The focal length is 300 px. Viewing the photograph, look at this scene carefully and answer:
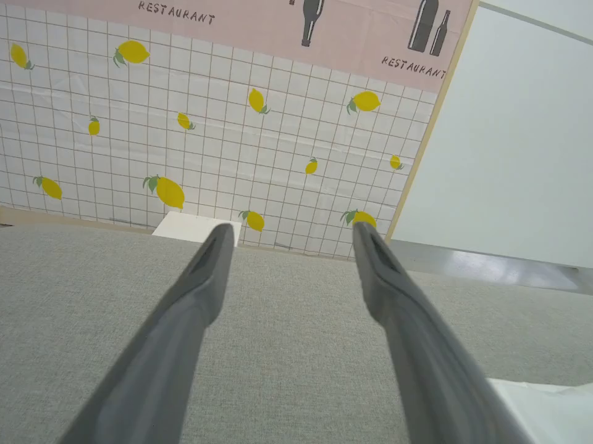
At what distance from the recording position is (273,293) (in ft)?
1.07

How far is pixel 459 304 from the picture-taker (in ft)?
1.26

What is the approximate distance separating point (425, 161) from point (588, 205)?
0.72 metres

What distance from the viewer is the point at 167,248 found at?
368 millimetres

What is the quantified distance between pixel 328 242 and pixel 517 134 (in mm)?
742

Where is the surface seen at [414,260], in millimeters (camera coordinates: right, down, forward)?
(445, 145, 1182)

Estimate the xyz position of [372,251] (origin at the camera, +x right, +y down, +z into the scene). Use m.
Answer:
(0.024, 0.009, 0.098)

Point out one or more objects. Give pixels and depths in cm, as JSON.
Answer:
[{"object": "garment", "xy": [566, 406], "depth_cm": 26.8}]

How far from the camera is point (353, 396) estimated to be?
0.767ft

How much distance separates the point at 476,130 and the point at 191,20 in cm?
91.7

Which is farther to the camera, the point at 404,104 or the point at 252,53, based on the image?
the point at 404,104

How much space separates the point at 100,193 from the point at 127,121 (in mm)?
233

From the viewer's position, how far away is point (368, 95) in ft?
2.53

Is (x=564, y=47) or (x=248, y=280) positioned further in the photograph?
(x=564, y=47)

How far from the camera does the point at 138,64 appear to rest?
27.24 inches

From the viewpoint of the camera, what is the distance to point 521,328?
1.209ft

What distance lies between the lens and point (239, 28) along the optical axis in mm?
679

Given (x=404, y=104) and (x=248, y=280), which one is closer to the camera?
(x=248, y=280)
